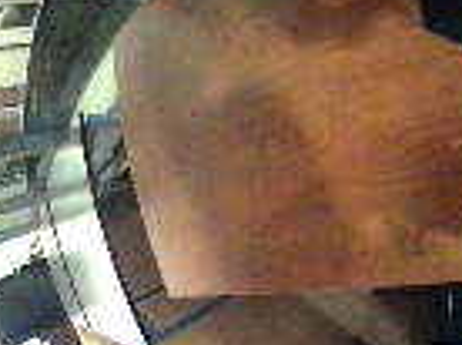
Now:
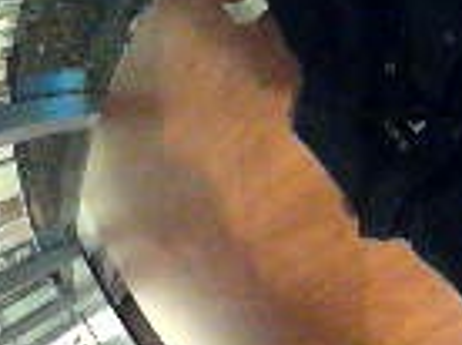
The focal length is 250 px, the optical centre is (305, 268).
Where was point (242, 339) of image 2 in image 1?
[261, 205]
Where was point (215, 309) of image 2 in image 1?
[241, 160]
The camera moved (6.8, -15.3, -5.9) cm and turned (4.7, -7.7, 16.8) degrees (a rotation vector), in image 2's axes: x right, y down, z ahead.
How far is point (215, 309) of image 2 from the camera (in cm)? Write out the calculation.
Same point in image 1: (241, 160)
Lens distortion: too large to triangulate
Depth ≈ 37.5 cm
